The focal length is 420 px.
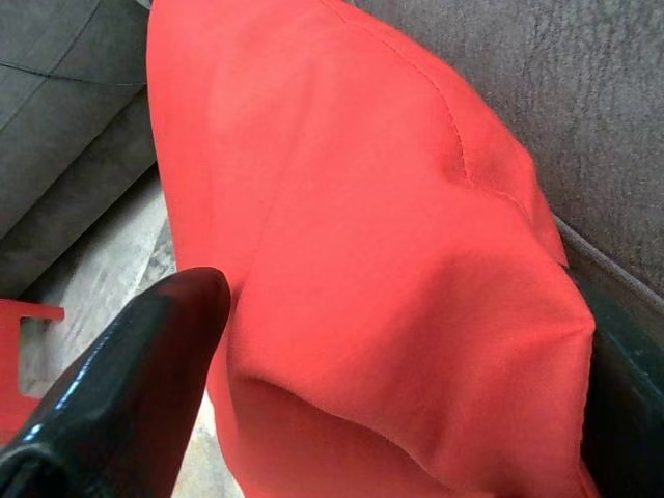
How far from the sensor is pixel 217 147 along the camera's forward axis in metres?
0.13

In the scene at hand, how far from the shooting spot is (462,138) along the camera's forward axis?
83 millimetres

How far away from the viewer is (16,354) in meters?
0.82

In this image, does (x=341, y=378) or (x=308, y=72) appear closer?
(x=341, y=378)

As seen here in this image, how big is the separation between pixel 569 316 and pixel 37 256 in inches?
42.20

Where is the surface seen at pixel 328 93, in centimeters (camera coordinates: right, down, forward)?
(-0.1, -3.7, 9.9)

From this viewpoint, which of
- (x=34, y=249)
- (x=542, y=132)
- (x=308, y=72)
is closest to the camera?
(x=308, y=72)

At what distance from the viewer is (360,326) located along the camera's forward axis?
0.07 m

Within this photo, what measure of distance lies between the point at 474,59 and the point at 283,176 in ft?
0.29

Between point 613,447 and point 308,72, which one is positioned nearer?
point 613,447

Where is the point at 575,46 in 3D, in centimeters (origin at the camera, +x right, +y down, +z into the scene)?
(6.7, -5.6, 11.3)

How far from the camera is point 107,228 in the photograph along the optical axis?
1.01 meters

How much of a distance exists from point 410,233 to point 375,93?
0.04 metres

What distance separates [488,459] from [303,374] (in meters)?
0.03

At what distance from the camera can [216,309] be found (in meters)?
0.09

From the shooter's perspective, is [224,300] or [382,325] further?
[224,300]

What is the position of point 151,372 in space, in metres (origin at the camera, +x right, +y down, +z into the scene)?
(-0.027, 0.019, 0.064)

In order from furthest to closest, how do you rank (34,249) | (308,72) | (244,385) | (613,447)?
(34,249) > (308,72) > (244,385) > (613,447)

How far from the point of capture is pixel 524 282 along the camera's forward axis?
65 mm

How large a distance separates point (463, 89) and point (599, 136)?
4.8 centimetres

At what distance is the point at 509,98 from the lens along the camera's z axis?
13.4 cm

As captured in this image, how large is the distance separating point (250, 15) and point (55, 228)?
917 millimetres

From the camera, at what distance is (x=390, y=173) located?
7.7 cm
